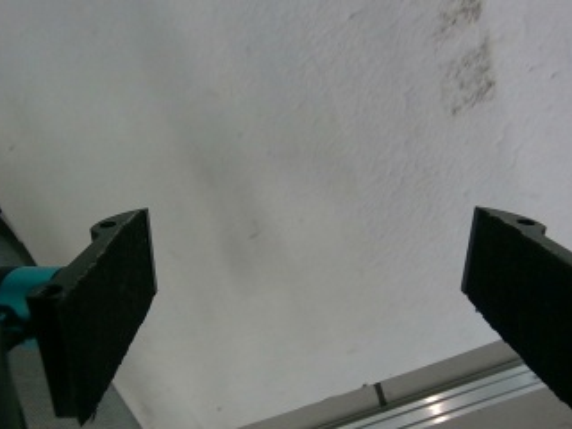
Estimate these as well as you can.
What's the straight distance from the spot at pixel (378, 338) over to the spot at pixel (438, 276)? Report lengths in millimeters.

My estimate is 43 millimeters.

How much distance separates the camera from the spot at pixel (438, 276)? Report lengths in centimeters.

It's 19.1 centimeters away.

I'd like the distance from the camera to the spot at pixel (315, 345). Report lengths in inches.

Somewhere near 7.7 inches.

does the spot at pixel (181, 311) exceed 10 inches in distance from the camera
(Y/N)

N

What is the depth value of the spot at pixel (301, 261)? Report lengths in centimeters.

Roughly 18.1 centimeters from the viewpoint.

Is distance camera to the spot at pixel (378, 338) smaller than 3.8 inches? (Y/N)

N

